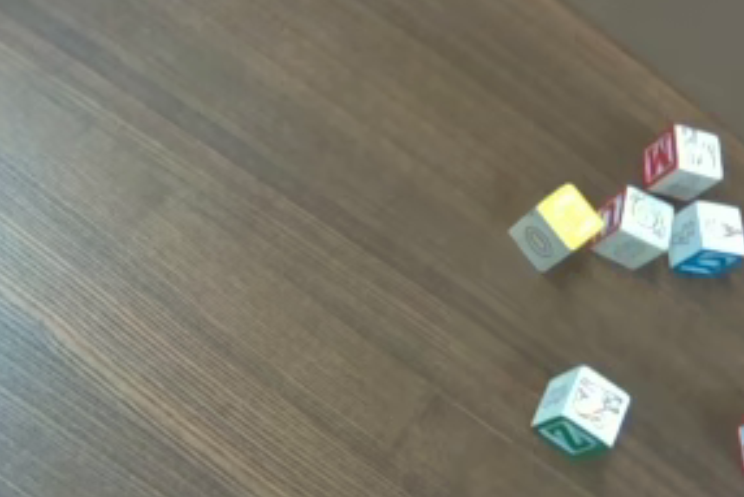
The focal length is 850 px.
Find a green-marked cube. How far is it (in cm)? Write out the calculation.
Pixel: (586, 404)
Edges: (564, 448), (600, 375)
Apparent size = sqrt((600 - 564)**2 + (448 - 375)**2) = 81 px
True size ~ 3.9 cm
Distance = focal length * true size / apparent size = 850 * 3.9 / 81 = 40.9 cm
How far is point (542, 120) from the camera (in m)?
0.499
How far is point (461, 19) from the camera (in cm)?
50.9
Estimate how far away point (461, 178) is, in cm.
46.7
